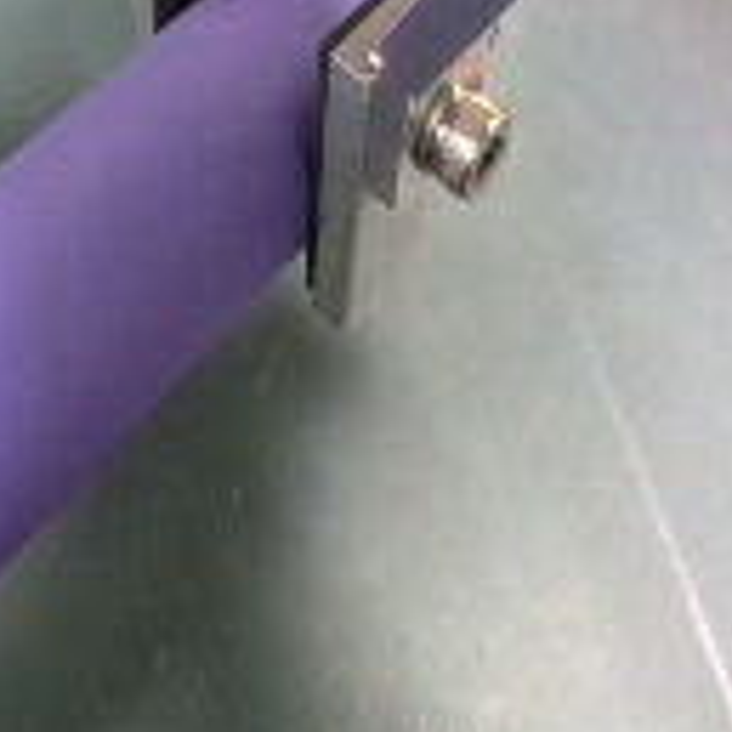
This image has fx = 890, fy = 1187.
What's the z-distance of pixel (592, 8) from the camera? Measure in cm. The depth is 27.5 centimeters.
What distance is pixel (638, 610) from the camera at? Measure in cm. Roughly 18.5 centimeters.
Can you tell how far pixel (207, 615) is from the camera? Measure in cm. 16.7 centimeters or so.
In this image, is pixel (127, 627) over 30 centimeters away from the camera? no
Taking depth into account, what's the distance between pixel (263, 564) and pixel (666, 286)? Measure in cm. Somewhere around 11.5 centimeters.
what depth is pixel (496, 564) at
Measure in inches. Pixel (496, 564) sits about 7.2 inches away.
